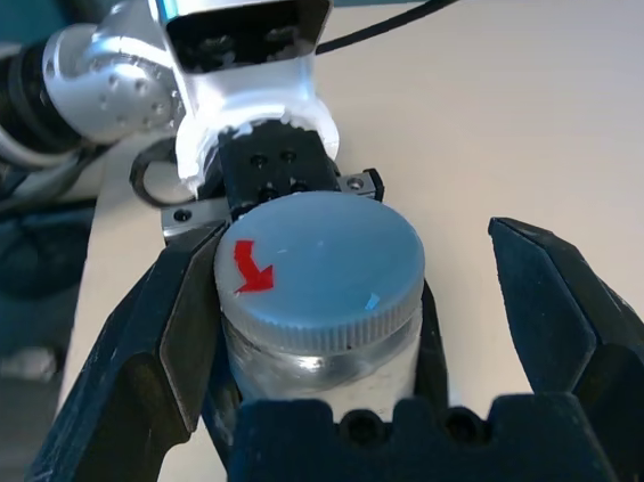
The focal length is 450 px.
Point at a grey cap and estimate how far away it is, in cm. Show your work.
Location: (319, 270)
Edges: (214, 272), (423, 272)
Span in pixels = 423 - 214 = 209 px
Real span: about 4.7 cm
Depth = focal length * real span / span in pixels = 450 * 4.7 / 209 = 10.1 cm
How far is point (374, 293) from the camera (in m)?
0.097
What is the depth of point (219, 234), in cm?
11.3
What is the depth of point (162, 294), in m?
0.085
